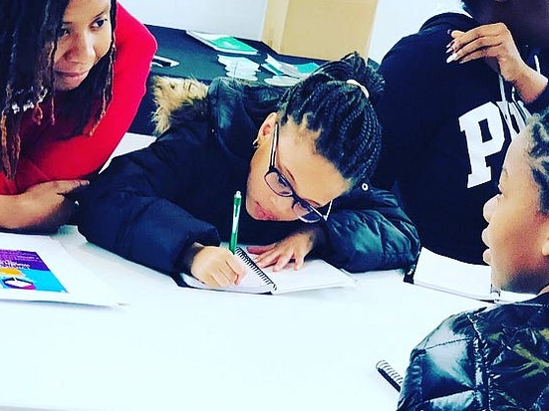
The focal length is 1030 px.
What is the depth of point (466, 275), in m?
2.02
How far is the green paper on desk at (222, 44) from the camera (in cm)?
331.8
